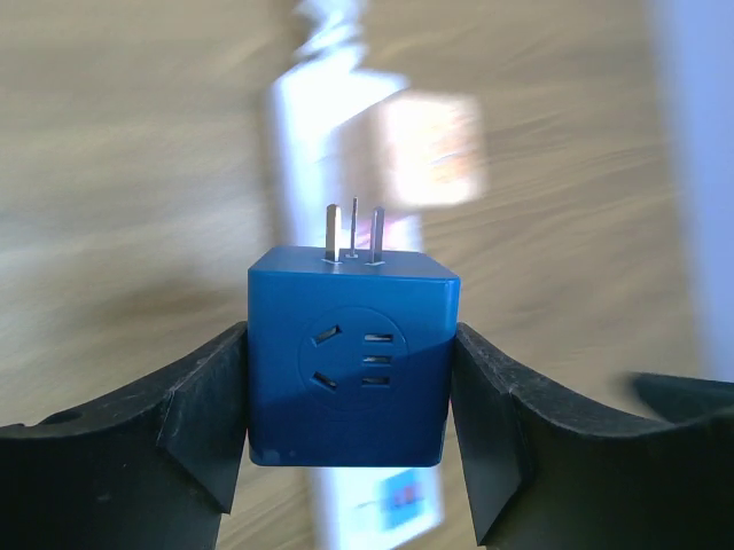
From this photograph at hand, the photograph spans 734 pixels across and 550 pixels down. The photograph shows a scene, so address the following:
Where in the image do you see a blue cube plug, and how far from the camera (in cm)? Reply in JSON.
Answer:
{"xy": [350, 356], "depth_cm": 12.2}

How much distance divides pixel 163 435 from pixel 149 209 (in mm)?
209

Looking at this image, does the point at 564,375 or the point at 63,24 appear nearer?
the point at 63,24

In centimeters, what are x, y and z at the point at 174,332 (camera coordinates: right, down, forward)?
(-11.4, 3.0, 26.0)

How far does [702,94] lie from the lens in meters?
0.557

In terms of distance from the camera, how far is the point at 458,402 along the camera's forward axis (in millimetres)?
130

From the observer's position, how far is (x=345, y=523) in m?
0.282

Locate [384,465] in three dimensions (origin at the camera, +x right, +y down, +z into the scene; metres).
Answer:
(0.004, 0.053, 0.129)

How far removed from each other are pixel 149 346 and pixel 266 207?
111 mm

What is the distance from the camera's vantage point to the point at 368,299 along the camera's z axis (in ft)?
0.393

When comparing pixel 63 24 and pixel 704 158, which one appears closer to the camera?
pixel 63 24

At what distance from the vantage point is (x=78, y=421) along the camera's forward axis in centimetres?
7.1

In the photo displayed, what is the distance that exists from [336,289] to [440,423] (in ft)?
0.163

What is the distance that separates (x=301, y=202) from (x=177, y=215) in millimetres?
76

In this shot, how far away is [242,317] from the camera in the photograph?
0.283 m

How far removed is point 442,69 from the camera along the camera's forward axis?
15.70 inches

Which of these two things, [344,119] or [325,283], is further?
[344,119]

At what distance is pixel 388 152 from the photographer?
0.327m
